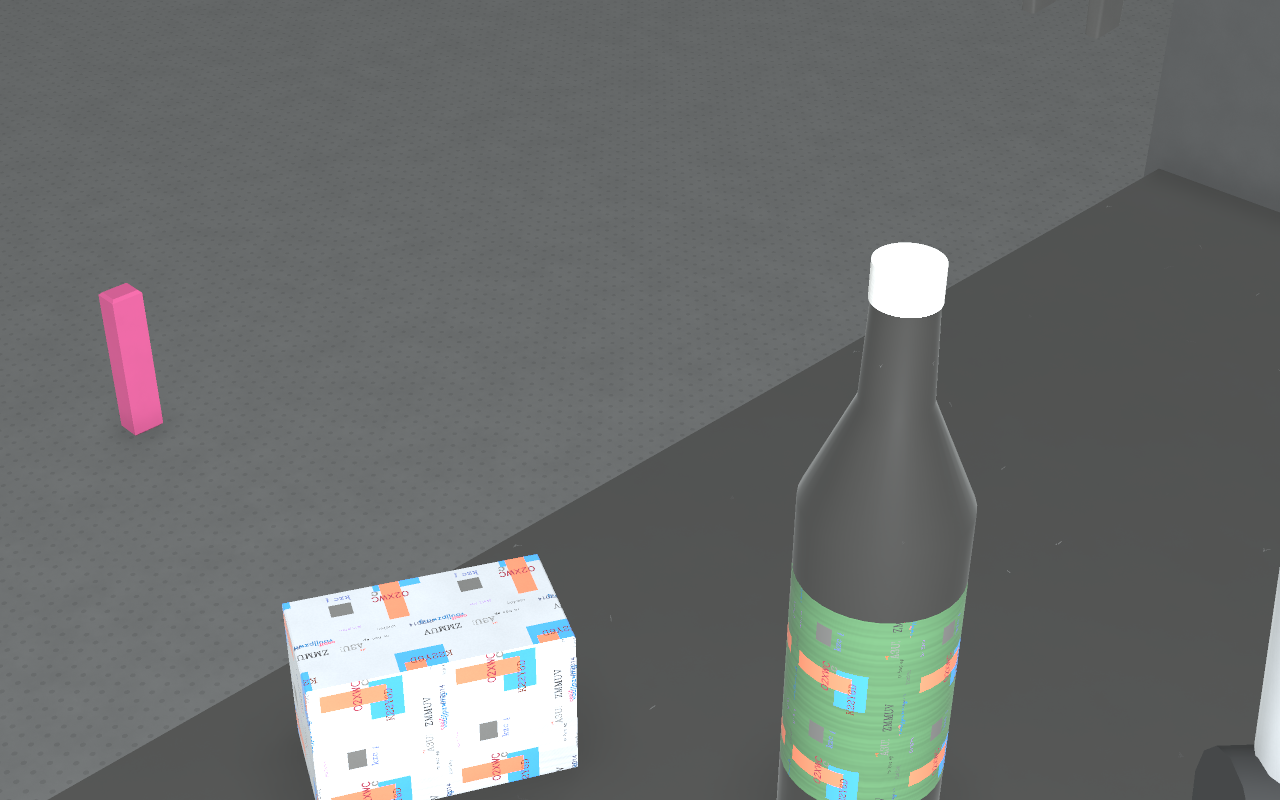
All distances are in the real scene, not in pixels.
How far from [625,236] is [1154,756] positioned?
212.0cm

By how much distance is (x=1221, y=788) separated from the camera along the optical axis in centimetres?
71.9

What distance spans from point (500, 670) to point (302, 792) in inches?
4.81

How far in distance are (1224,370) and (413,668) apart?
63.3 cm

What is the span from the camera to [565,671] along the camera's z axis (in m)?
0.87

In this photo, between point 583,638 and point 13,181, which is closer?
point 583,638

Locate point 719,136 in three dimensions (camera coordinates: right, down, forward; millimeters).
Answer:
(141, -469, 3290)

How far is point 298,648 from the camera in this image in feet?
2.81

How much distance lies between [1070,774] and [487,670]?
0.29 m

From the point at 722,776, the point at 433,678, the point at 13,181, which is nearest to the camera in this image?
the point at 433,678

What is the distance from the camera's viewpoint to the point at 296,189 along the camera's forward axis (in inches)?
122.27

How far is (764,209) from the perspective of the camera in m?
3.06

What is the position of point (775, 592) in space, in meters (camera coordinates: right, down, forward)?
(0.075, 0.106, 1.024)

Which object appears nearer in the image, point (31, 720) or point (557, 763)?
point (557, 763)

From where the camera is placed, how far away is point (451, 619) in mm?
873

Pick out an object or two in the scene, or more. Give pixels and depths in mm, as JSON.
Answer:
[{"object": "box", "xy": [434, 683], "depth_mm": 850}]

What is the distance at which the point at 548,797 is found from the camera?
89.2 centimetres

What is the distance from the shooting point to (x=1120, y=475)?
3.672 feet
